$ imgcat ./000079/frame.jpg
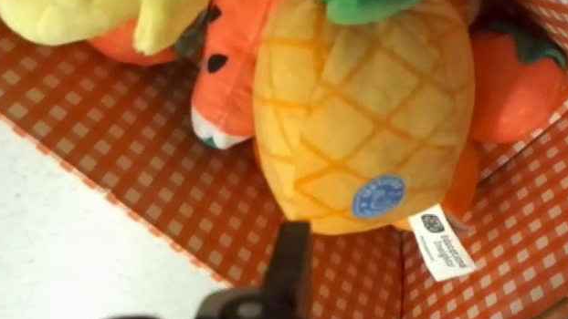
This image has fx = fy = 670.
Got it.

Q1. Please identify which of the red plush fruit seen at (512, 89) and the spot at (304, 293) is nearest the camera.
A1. the spot at (304, 293)

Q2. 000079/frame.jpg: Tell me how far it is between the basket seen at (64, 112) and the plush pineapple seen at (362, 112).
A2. 12.9 cm

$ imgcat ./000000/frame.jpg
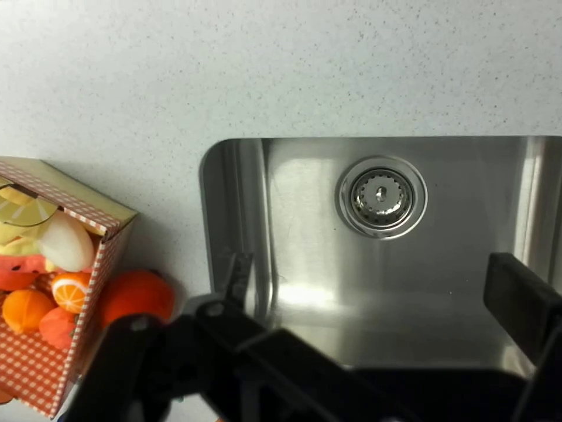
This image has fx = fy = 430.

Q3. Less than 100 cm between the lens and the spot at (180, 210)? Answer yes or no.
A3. yes

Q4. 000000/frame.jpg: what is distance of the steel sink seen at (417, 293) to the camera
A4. 60.7 cm

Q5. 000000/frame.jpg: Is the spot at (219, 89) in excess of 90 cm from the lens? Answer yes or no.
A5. no

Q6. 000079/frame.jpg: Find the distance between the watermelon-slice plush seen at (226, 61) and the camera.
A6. 27.3 cm

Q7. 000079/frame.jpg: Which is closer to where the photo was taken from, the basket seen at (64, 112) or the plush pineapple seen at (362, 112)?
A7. the plush pineapple

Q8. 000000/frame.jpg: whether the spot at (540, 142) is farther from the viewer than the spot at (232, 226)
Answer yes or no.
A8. no

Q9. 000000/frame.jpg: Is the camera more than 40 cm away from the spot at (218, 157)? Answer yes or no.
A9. yes

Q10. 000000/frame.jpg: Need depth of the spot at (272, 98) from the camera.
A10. 42.3 cm

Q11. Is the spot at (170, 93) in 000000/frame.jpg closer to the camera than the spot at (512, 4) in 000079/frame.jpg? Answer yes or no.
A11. no

